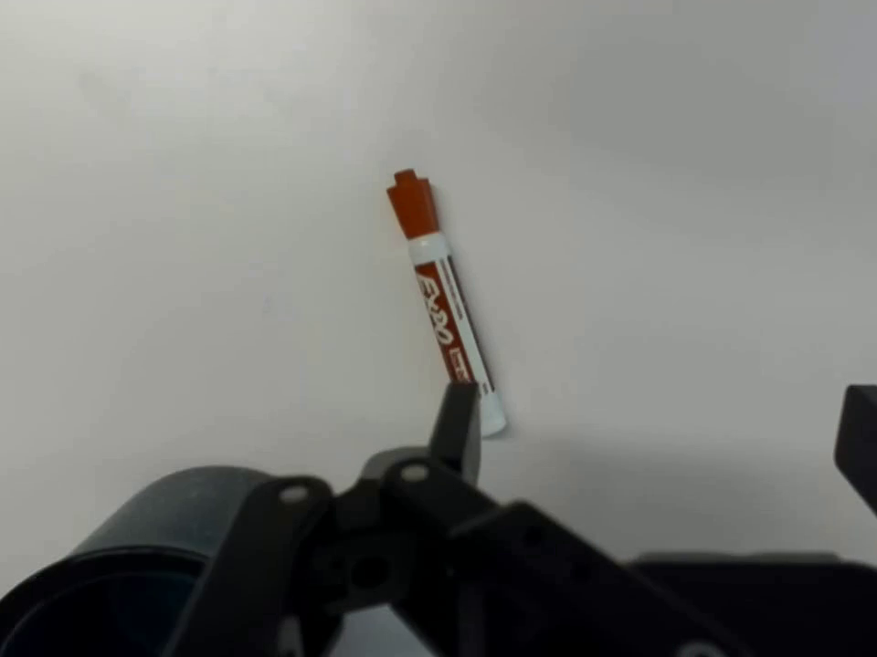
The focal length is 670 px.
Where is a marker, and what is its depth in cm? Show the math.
Position in the image: (410, 194)
Edge pixels: (402, 170), (490, 435)
Span in the image = √((490 − 402)² + (435 − 170)²) = 279 px
True span ≈ 12.4 cm
Distance = focal length × true span / span in the image = 670 × 12.4 / 279 = 29.8 cm
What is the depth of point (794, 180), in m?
0.32
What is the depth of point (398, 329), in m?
0.30
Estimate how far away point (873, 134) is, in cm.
32.5
